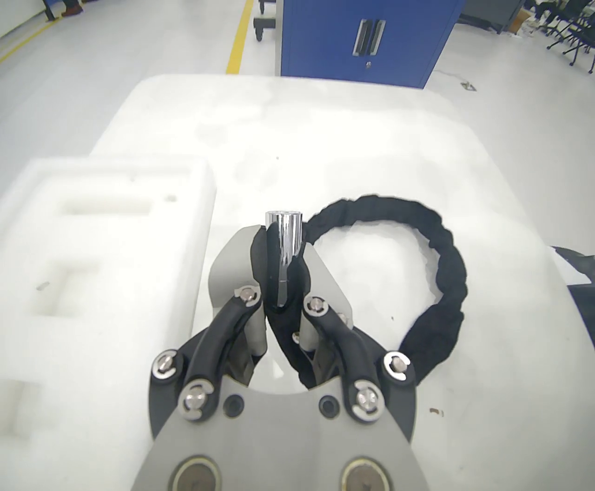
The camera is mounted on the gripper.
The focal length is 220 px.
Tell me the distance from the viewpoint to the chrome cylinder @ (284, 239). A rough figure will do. ~110 mm
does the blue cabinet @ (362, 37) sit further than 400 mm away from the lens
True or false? true
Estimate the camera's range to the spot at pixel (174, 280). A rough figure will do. ~176 mm
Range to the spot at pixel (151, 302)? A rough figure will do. ~168 mm
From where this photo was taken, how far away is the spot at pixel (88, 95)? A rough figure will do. ~1425 mm
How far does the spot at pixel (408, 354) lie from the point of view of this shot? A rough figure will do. ~179 mm
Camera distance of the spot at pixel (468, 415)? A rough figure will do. ~164 mm
